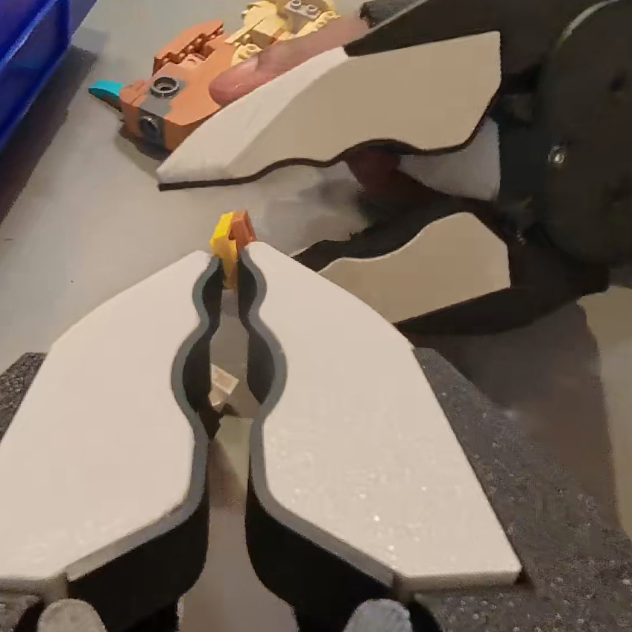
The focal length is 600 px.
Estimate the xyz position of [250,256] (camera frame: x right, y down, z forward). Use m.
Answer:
(-0.015, -0.012, 0.121)

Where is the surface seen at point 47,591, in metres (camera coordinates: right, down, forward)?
(-0.028, 0.029, 0.060)

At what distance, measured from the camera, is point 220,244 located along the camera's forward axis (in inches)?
5.37

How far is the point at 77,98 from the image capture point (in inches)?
9.74

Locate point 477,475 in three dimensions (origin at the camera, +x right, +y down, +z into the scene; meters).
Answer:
(0.019, 0.020, 0.079)

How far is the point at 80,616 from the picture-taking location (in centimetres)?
5.7

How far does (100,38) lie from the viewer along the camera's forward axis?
0.896 feet

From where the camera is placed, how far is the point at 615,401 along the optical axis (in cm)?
25.9

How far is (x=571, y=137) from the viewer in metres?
0.170

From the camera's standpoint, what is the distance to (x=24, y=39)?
0.577 ft

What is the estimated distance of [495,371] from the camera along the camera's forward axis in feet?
0.807

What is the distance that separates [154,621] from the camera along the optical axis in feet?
0.512

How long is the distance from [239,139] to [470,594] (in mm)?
114
